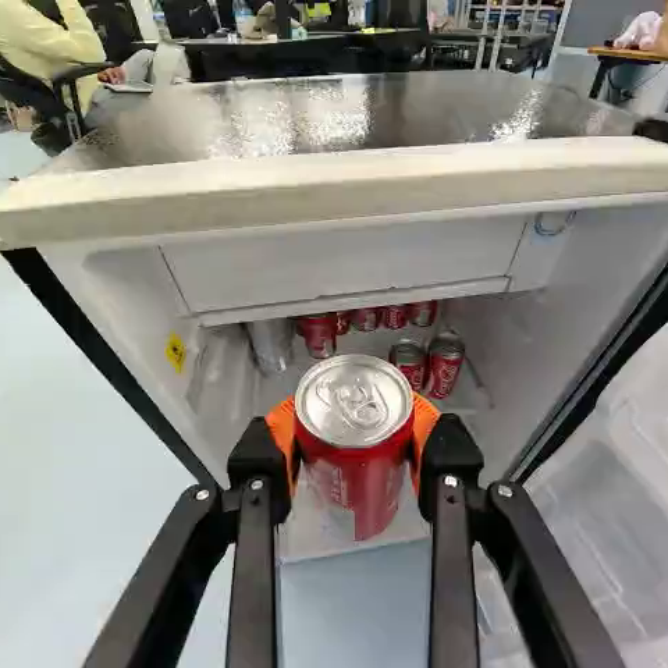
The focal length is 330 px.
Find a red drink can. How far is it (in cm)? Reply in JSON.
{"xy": [408, 355], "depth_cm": 48.2}
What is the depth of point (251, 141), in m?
0.221
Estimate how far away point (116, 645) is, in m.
0.078
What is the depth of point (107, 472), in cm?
88.8
